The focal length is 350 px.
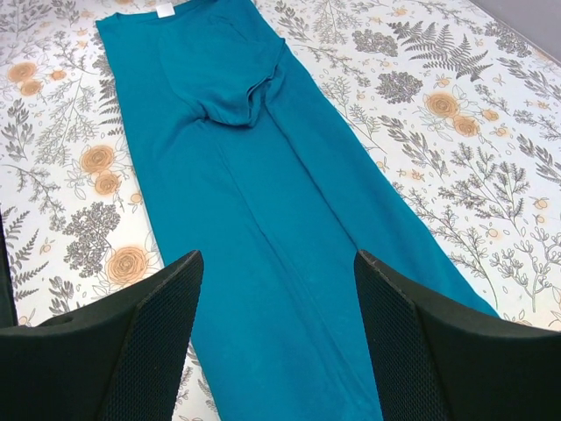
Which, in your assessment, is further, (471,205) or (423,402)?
(471,205)

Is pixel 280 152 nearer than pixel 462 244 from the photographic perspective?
No

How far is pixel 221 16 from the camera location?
51.9 centimetres

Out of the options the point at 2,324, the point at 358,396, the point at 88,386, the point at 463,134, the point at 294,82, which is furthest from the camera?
the point at 294,82

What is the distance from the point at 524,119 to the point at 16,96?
0.658 meters

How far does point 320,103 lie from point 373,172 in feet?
0.388

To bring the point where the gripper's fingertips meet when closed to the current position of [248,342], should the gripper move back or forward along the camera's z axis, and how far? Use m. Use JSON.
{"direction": "forward", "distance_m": 0.153}

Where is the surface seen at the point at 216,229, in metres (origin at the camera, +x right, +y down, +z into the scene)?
(-0.066, 0.015, 0.355)

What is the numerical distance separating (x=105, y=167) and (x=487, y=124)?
458 mm

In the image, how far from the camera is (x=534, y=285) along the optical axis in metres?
0.321

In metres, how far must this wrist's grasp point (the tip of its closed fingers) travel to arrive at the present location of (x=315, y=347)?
0.180

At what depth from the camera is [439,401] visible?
0.071 metres

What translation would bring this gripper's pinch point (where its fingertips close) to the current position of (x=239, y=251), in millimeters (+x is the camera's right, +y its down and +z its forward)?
(-39, 17, 193)

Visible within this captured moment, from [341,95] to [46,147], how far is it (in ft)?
1.223

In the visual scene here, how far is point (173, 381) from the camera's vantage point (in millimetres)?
110

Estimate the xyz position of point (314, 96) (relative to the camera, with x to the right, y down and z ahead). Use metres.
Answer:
(0.042, -0.148, 0.435)

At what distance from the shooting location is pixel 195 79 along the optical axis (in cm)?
44.6

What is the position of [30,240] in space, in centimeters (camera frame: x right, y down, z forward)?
(-26.4, 2.8, 35.9)

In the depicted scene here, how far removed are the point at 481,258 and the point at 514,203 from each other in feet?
0.261

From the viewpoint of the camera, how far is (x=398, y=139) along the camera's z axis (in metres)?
0.405

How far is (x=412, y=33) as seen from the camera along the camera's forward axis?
1.620ft

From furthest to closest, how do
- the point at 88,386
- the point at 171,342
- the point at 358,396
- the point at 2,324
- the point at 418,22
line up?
the point at 418,22, the point at 2,324, the point at 358,396, the point at 171,342, the point at 88,386

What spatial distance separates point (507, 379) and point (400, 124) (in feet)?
1.318

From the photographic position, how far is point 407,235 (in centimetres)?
34.0

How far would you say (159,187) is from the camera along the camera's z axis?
14.87 inches

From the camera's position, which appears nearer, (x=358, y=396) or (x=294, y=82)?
(x=358, y=396)

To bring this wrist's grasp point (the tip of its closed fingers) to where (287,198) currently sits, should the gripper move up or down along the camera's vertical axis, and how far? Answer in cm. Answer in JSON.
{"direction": "up", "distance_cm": 3.6}
